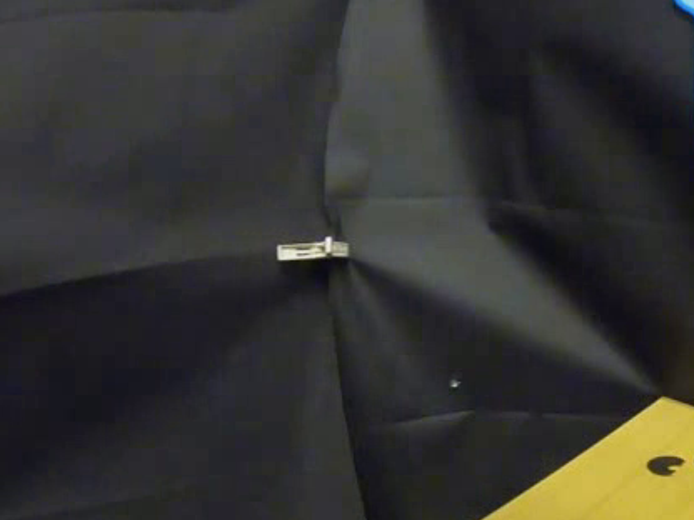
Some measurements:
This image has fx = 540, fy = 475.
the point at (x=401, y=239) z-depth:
30.0 inches
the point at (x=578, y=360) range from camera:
26.5 inches
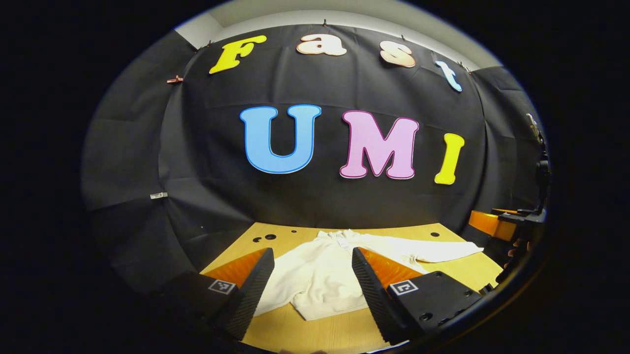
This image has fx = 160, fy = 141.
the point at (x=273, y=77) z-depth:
20.7 inches
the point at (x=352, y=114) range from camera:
22.4 inches
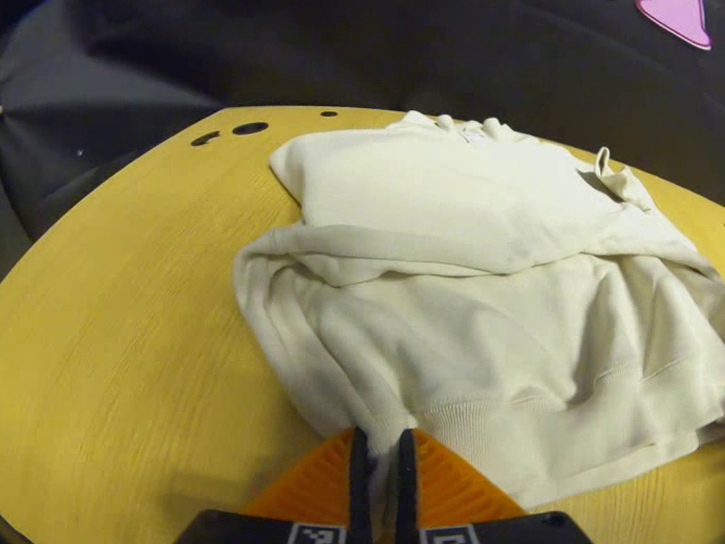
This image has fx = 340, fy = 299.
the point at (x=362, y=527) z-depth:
2.6 inches
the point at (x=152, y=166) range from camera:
14.2 inches
